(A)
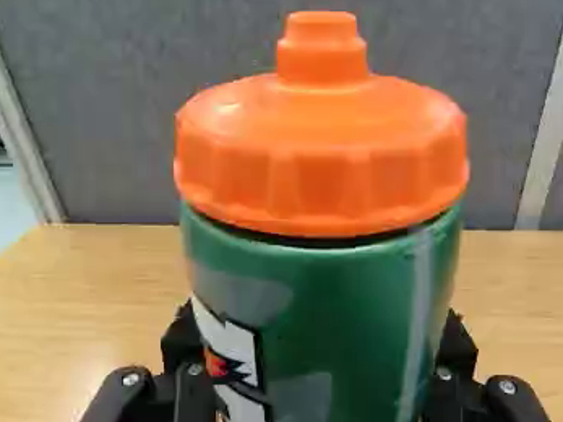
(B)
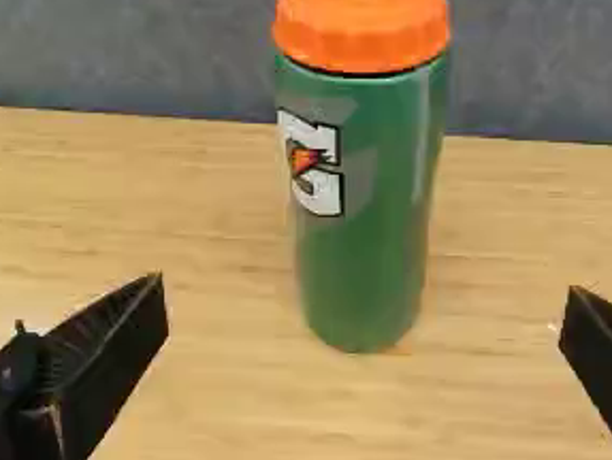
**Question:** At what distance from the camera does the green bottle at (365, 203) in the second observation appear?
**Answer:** 21.8 centimeters

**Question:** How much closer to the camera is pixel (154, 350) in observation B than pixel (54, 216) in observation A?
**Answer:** 55.1 centimeters

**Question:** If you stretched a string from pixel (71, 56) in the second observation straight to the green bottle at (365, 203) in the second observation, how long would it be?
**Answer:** 40.2 centimeters

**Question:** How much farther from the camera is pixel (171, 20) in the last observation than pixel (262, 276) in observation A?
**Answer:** 37.3 centimeters

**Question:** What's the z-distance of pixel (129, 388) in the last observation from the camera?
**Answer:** 17.0 centimeters

